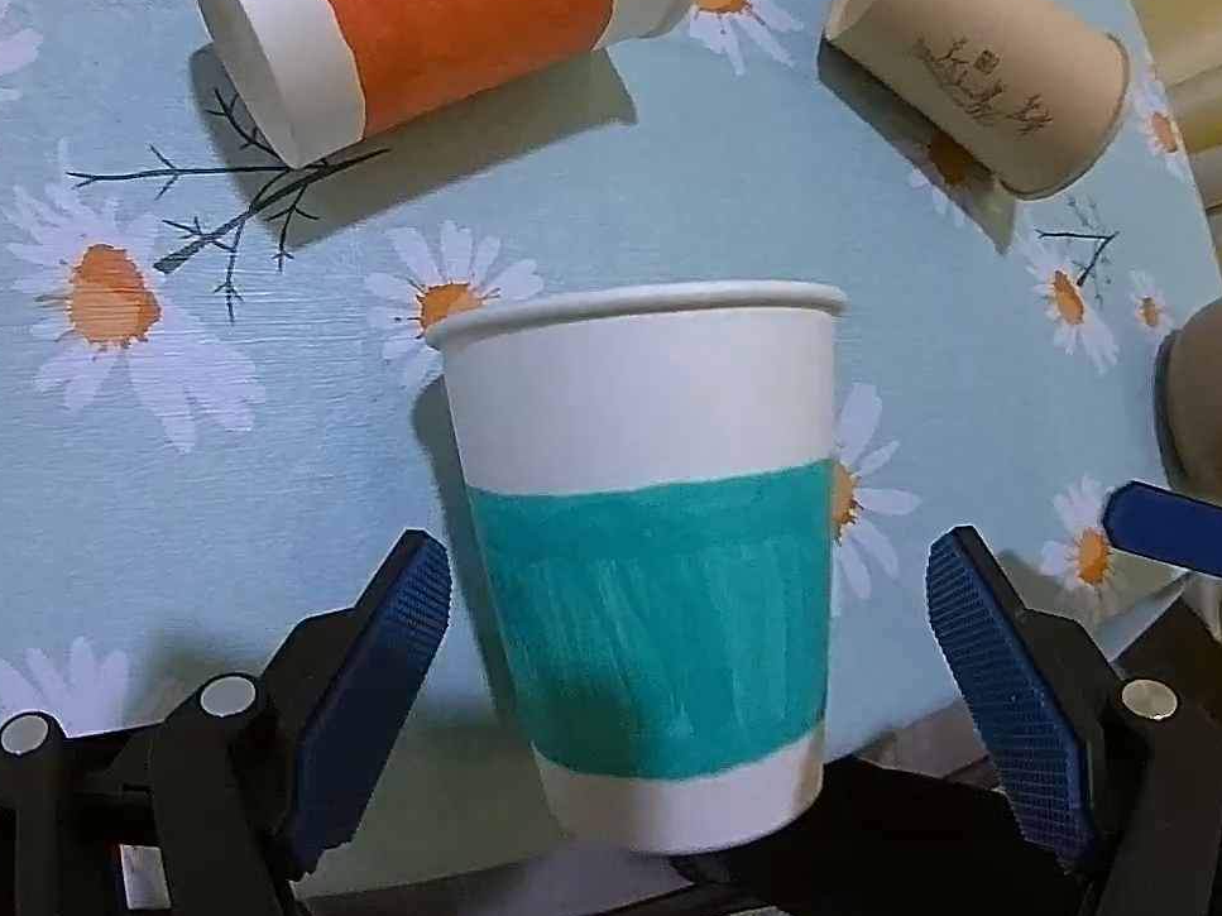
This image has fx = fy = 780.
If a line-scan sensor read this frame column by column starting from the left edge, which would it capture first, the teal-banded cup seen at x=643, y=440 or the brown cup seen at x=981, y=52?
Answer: the teal-banded cup
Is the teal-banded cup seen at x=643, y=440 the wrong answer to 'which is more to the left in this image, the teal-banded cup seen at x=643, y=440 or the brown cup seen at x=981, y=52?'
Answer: no
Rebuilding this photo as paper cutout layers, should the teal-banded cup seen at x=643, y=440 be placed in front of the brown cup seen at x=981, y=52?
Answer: yes
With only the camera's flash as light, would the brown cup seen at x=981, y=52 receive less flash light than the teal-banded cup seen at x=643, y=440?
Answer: yes
